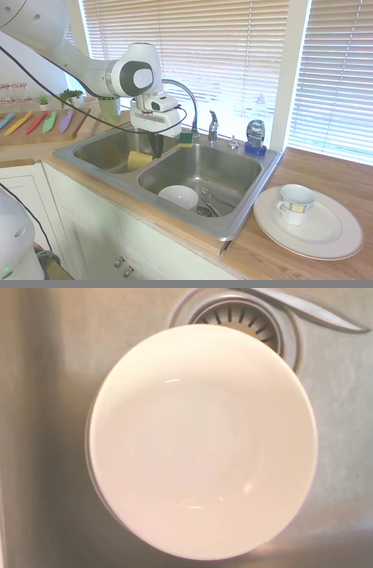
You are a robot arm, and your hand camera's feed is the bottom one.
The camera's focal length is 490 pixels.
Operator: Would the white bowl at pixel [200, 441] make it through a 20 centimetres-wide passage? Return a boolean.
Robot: true
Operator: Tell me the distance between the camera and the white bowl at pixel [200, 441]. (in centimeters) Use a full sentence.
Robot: The camera is separated from the white bowl at pixel [200, 441] by 36.7 centimetres.
